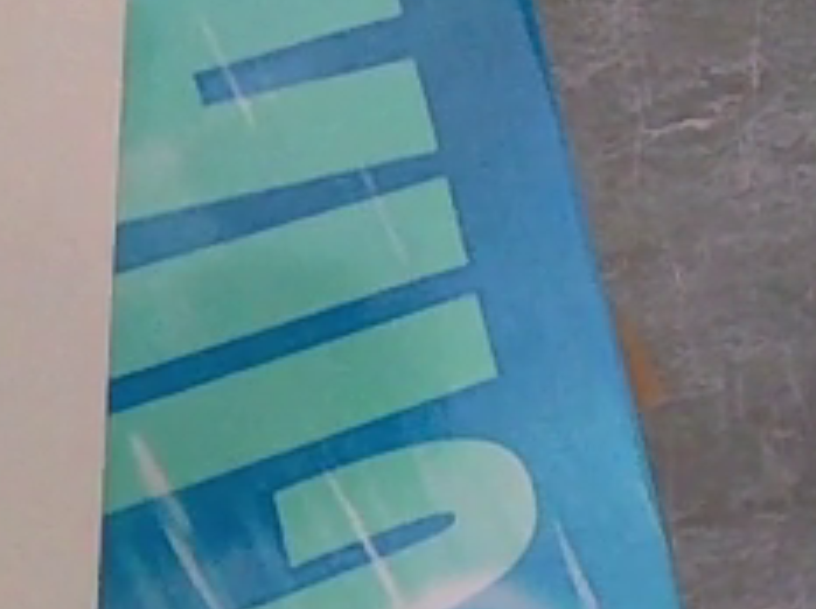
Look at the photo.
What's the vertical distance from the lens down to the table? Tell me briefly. The camera is at 152 millimetres.
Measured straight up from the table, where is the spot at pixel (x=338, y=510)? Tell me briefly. It's 0 millimetres up.
